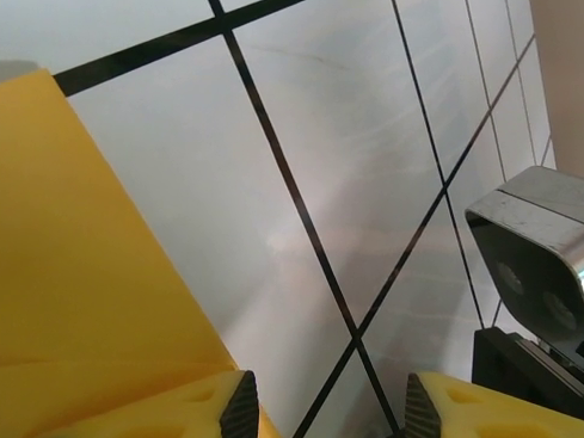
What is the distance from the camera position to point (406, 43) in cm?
19.3

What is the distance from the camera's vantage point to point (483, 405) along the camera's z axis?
7.2 cm

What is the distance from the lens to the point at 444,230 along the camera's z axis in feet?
0.710

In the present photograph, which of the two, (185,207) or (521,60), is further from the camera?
(521,60)

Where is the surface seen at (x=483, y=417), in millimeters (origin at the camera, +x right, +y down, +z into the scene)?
(29, 30, 69)

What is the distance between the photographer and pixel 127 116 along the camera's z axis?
0.092 meters

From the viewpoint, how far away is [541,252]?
9.5 centimetres

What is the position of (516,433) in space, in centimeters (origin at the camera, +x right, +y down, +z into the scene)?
(3.3, 3.2, 6.7)

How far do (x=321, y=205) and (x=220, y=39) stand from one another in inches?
2.12

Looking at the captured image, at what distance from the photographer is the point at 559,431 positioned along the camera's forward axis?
0.209 ft

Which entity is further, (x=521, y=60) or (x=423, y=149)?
(x=521, y=60)

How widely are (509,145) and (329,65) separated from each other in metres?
0.223

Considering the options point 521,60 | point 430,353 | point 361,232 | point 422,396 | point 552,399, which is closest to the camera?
point 422,396

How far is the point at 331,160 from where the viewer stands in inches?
5.72

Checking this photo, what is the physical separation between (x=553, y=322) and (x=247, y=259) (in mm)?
76

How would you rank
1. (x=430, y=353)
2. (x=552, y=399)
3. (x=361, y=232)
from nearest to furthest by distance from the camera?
(x=552, y=399)
(x=361, y=232)
(x=430, y=353)

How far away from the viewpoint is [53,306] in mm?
79

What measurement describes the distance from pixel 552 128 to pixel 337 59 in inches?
18.34

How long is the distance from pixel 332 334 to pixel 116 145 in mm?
83

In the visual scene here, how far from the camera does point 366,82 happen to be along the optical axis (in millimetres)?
165

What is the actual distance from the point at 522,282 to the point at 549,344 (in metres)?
0.021

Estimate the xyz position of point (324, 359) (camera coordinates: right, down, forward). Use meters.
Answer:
(0.010, 0.041, 0.137)

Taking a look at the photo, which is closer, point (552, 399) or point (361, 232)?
point (552, 399)
